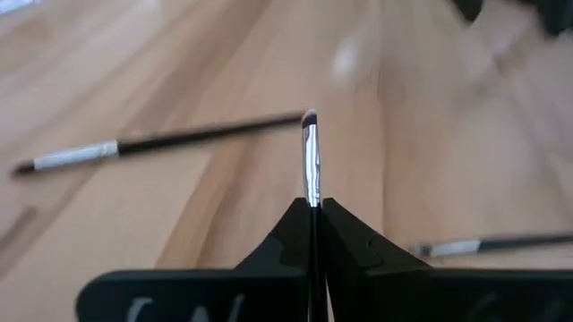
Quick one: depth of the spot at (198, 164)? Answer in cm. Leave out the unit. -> 14.2
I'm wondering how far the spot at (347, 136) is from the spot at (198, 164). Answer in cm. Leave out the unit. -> 9.2
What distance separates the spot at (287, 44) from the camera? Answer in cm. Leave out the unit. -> 23.1
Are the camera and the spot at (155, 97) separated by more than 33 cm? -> No.
